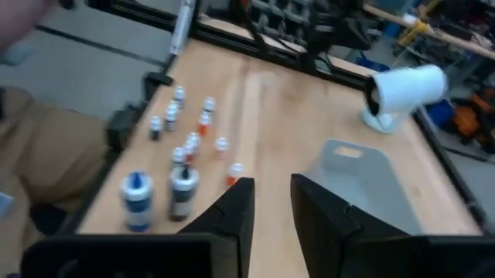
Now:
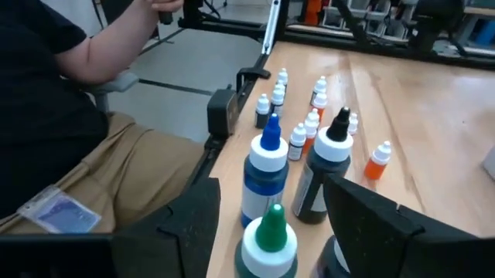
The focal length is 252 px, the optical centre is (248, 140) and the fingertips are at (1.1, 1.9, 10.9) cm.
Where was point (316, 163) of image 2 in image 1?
[174, 190]
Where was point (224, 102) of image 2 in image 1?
[118, 126]
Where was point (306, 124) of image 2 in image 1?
[187, 144]
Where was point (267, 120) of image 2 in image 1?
[159, 134]
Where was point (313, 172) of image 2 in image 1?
[173, 195]
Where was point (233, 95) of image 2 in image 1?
[129, 116]
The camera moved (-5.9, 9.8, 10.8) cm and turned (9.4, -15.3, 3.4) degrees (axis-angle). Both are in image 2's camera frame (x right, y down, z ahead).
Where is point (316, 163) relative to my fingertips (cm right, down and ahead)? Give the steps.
In image 1: (174, 190)
Lens distortion: small
Without the rotation = (174, 190) rotated by (-9.4, 15.3, -3.4) degrees = (246, 234)
Disparity in y = 234 - 163 = 71 px
Pixels from centre = 234 - 140 = 94 px
Depth = (focal length * move down - pixels from centre * move ahead) / disparity = (252 * 9.8 - 94 * 10.8) / 71 = (2469.6 - 1015.2) / 71 = 1454.4 / 71 = 20.5 cm
Right of the camera = (x - centre x) * depth / focal length = (316 - 248) * 20.5 / 252 = 5.5 cm
Down from the camera = (y - centre y) * depth / focal length = (163 - 140) * 20.5 / 252 = 1.9 cm
From the fingertips = (right, down, depth) - fingertips = (5.5, 1.9, 20.5) - (1.1, 1.9, 10.9) = (4.4, 0.0, 9.6) cm
Would closing now pinch that exact spot? no
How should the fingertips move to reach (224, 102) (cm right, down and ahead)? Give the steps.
In image 1: (118, 126)
Lens distortion: small
Without the rotation = (118, 126) rotated by (-9.4, 15.3, -3.4) degrees = (195, 172)
Disparity in y = 172 - 102 = 70 px
Pixels from centre = 172 - 140 = 32 px
Depth = (focal length * move down - pixels from centre * move ahead) / disparity = (252 * 9.8 - 32 * 10.8) / 70 = (2469.6 - 345.6) / 70 = 2124 / 70 = 30.3 cm
Right of the camera = (x - centre x) * depth / focal length = (224 - 248) * 30.3 / 252 = -2.9 cm
Down from the camera = (y - centre y) * depth / focal length = (102 - 140) * 30.3 / 252 = -4.6 cm
From the fingertips = (right, down, depth) - fingertips = (-2.9, -4.6, 30.3) - (1.1, 1.9, 10.9) = (-4.0, -6.5, 19.4) cm
Would closing now pinch that exact spot? no
